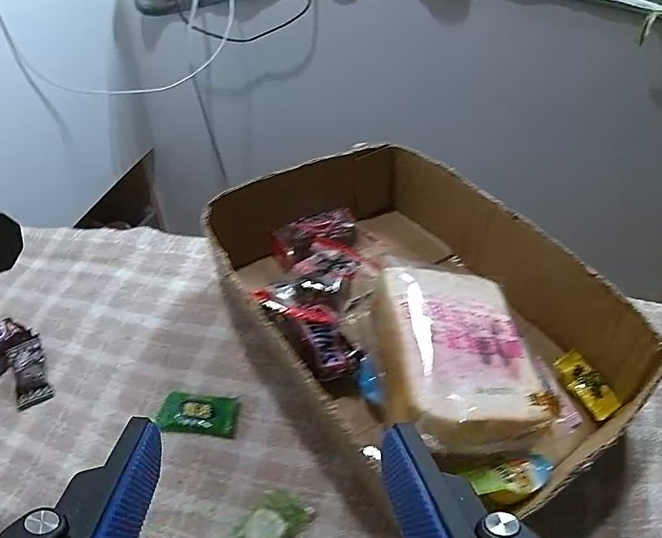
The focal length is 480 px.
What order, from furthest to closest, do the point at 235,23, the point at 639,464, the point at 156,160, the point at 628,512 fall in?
the point at 156,160 → the point at 235,23 → the point at 639,464 → the point at 628,512

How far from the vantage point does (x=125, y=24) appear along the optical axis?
64.4 cm

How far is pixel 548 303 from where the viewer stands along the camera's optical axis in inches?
11.04

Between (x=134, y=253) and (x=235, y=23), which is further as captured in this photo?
(x=235, y=23)

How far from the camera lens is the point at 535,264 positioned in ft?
0.930

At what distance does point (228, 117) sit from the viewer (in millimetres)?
731

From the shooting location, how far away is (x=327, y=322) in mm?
240

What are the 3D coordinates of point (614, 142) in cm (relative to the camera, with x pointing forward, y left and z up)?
(59.4, -41.9, 19.1)

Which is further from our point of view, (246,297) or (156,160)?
(156,160)

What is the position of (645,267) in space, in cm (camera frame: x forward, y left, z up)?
(70.2, -55.2, 1.5)

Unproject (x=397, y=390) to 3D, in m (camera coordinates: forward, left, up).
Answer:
(0.213, -0.031, -0.055)

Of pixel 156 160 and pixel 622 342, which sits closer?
pixel 622 342

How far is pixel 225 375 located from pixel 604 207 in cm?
65.1

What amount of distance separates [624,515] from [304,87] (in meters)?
0.649

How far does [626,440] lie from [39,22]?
0.729 m

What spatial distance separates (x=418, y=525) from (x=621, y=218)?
746mm

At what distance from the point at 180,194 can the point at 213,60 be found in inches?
11.02

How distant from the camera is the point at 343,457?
232 mm

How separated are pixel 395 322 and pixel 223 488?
0.394 ft

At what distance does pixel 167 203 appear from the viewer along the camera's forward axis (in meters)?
0.876

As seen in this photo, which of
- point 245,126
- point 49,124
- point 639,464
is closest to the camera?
point 639,464

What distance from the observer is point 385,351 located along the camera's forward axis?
0.238 m

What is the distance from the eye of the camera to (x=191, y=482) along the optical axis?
22.0cm
